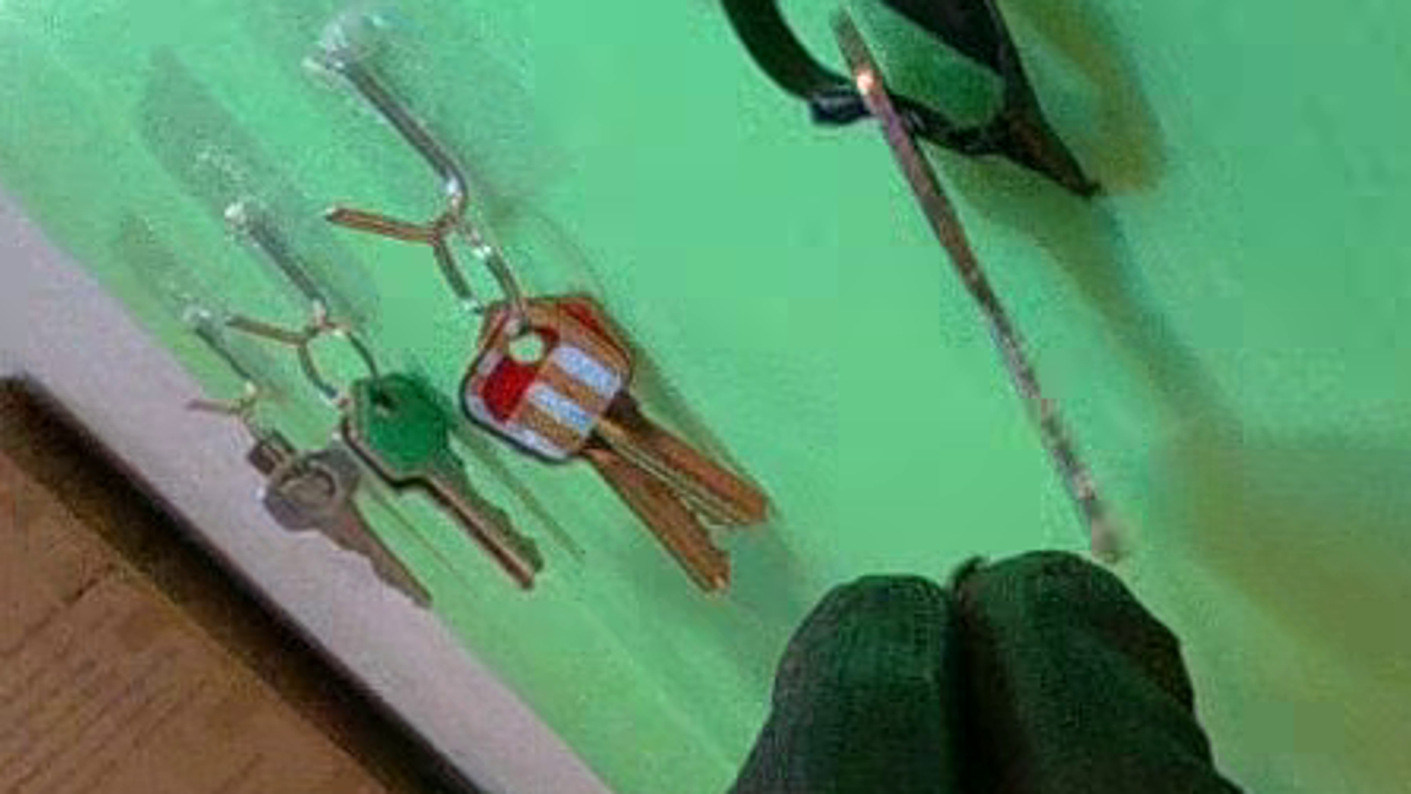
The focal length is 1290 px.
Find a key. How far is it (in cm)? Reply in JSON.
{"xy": [400, 428], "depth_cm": 25.5}
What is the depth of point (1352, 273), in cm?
8.6
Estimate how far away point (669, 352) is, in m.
0.161
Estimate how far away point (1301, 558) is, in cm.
10.7
